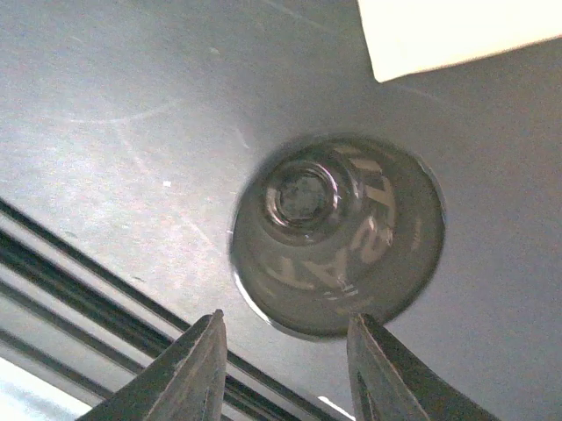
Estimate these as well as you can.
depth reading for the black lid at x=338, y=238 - 22.9 centimetres.
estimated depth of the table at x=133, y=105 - 20.2 centimetres.
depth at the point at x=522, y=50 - 21.9 centimetres.
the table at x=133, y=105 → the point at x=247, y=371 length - 19.9 centimetres.
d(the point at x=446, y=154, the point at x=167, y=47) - 18.9 centimetres.
